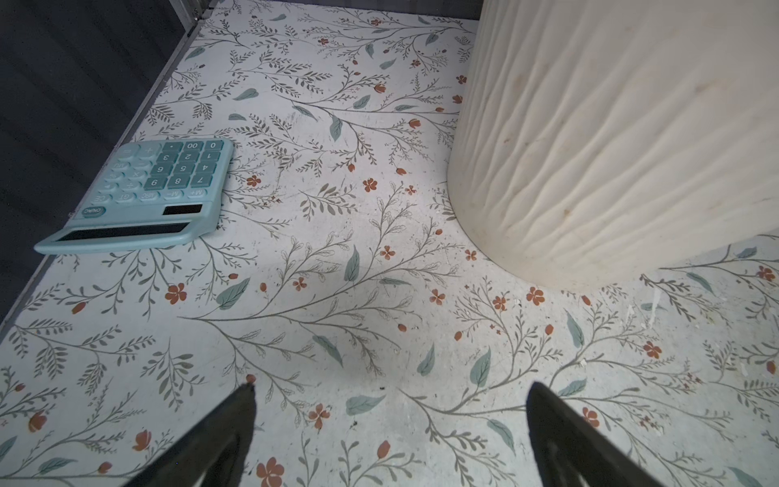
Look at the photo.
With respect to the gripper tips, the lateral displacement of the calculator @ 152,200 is 22 cm left.
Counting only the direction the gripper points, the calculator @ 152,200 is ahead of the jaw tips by 19 cm.
